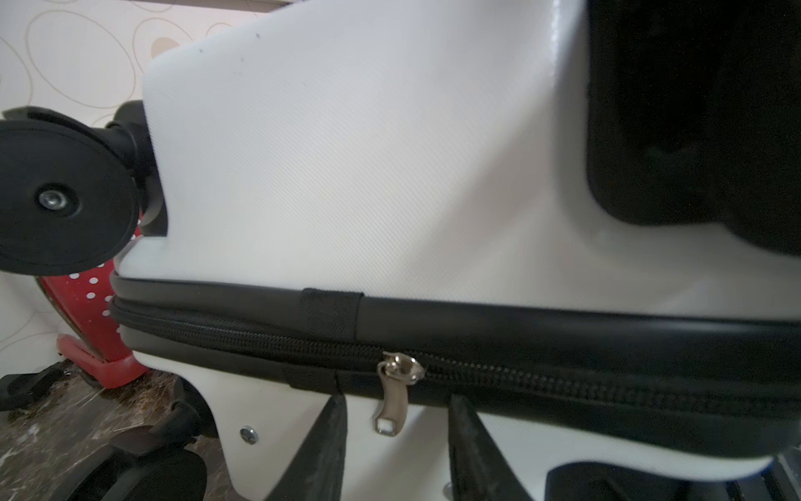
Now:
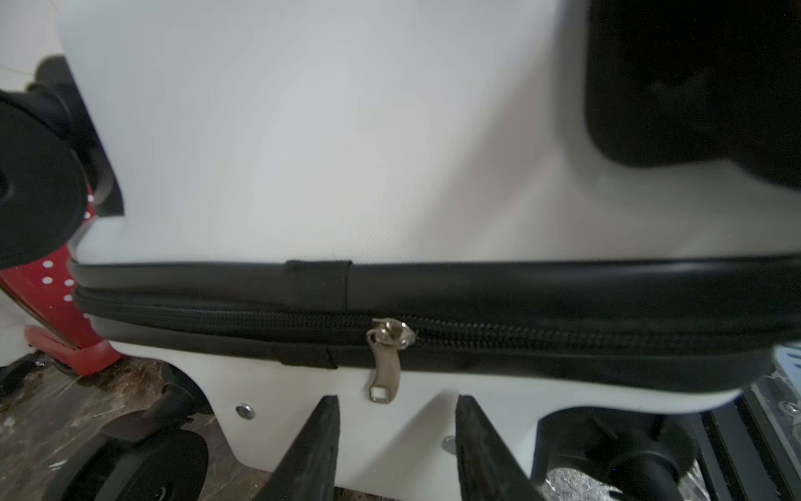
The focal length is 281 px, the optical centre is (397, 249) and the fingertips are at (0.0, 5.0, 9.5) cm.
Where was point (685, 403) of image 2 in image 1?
[705, 468]
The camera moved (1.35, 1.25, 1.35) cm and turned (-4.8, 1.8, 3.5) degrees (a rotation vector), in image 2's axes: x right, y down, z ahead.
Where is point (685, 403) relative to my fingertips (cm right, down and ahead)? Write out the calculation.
Match in image 1: (705, 468)
Lens distortion: small, but non-square pixels can throw off triangulation
Depth ≈ 8.0 cm
Right of the camera ≈ 8.3 cm
Down from the camera ≈ 4.1 cm
Offset = (right, down, depth) − fingertips = (8.3, 4.1, 8.0) − (0.0, 5.0, 9.5) = (8.3, -0.9, -1.5) cm
Between the fingers? no
